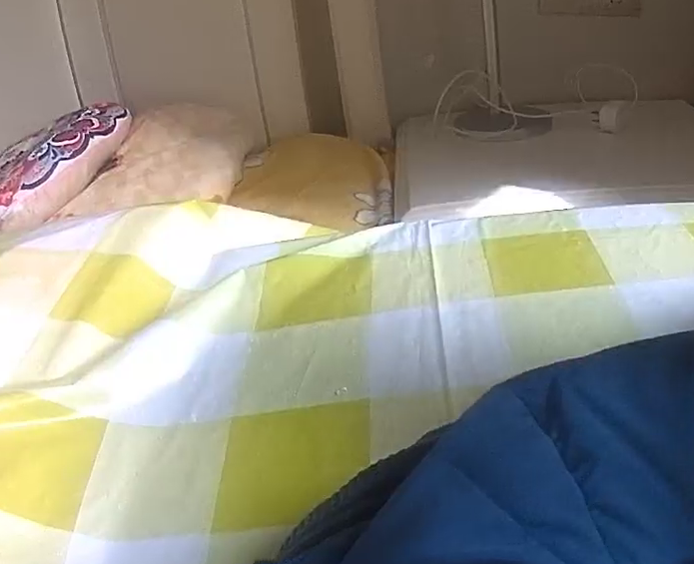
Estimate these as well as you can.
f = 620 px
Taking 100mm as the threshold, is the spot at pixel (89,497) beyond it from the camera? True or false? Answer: true
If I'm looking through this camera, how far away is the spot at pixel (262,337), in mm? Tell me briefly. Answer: Approximately 278mm.
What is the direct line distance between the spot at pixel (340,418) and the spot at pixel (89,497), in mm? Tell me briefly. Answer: 98mm or so.
